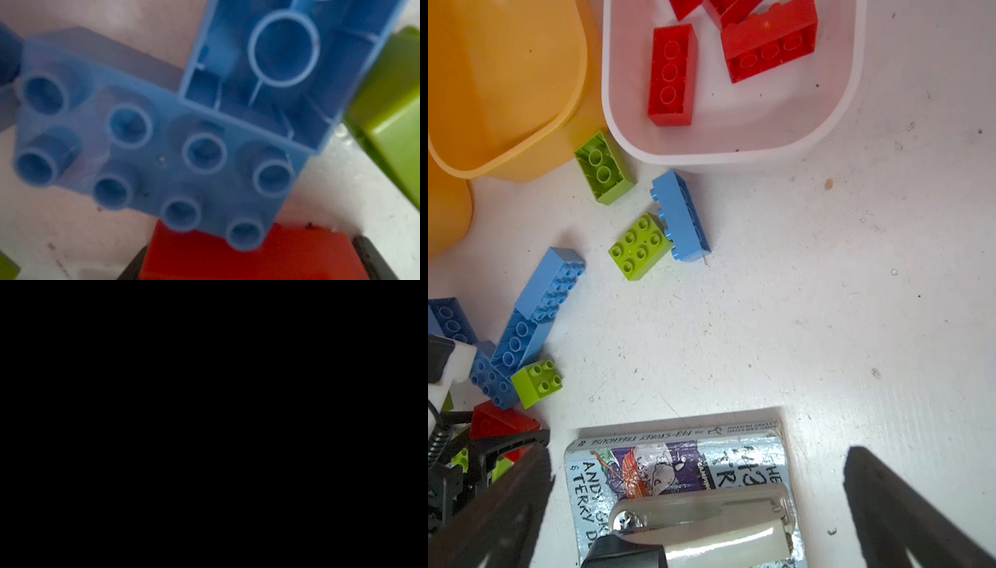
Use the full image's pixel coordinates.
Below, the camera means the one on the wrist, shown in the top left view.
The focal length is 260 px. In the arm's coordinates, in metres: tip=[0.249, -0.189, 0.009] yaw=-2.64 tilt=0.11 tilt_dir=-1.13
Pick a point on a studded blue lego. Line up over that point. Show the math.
Studded blue lego: at (164, 150)
Going straight down, the gripper lands at: (229, 266)
Offset right in the picture ≈ -0.015 m
Offset up in the picture ≈ 0.054 m
Picture right, in the arm's axes = (cos(yaw), sin(yaw)) = (cos(-2.64), sin(-2.64)) = (-0.877, -0.481)
Picture up, in the arm's axes = (-sin(yaw), cos(yaw)) = (0.481, -0.877)
Move = offset right * picture right + offset up * picture up = -0.015 * (-0.877, -0.481) + 0.054 * (0.481, -0.877) = (0.039, -0.040) m
Goal = tip + move = (0.249, -0.189) + (0.039, -0.040) = (0.288, -0.229) m
Distance to move = sqrt(0.039^2 + (-0.040)^2) = 0.056 m
Already lined up (within 0.02 m)? 0.056 >= 0.02, so no
